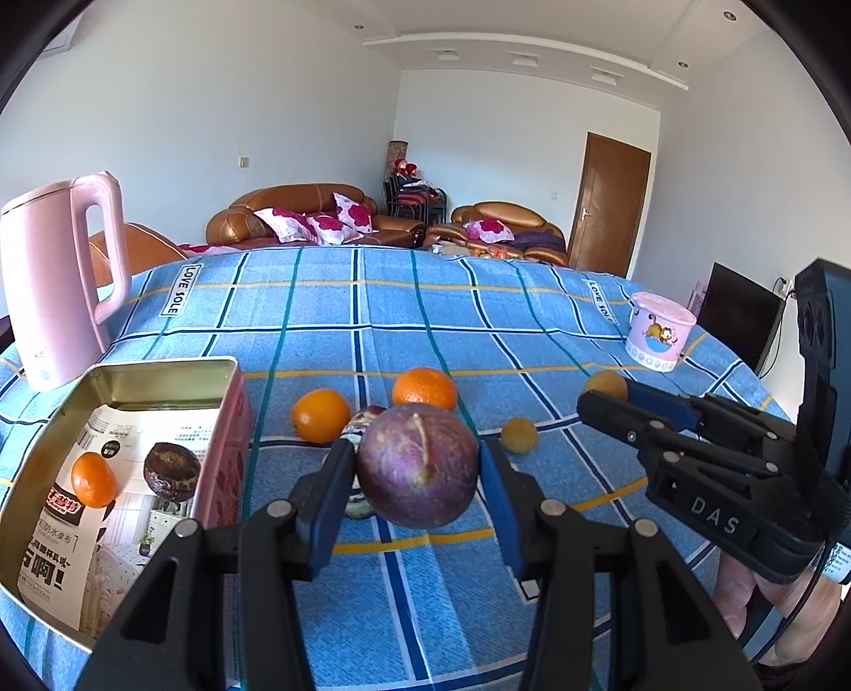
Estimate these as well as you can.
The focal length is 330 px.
| width across the purple passion fruit | 4.3 centimetres |
| the tin distance to camera | 18.6 centimetres |
| depth to the purple passion fruit | 9.9 centimetres |
